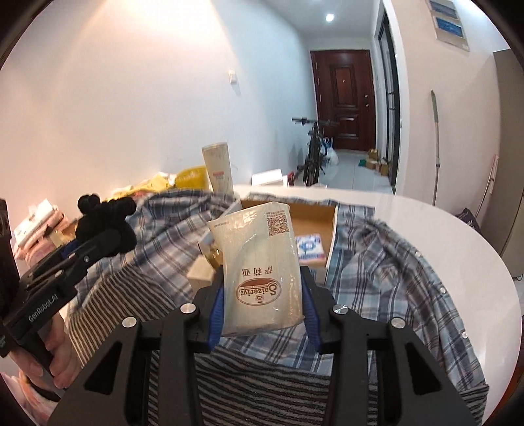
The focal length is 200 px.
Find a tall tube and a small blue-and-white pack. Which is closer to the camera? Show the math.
Tall tube: pixel (218, 170), depth ≈ 59.5 cm
Small blue-and-white pack: pixel (309, 246), depth ≈ 34.6 cm
Compare the depths: 34.6 < 59.5
Answer: small blue-and-white pack
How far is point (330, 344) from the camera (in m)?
0.062
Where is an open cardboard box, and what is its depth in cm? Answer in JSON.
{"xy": [314, 223], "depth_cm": 43.7}
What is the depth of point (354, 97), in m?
3.085
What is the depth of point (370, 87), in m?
2.802
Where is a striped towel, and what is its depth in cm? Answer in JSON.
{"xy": [262, 387], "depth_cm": 15.3}
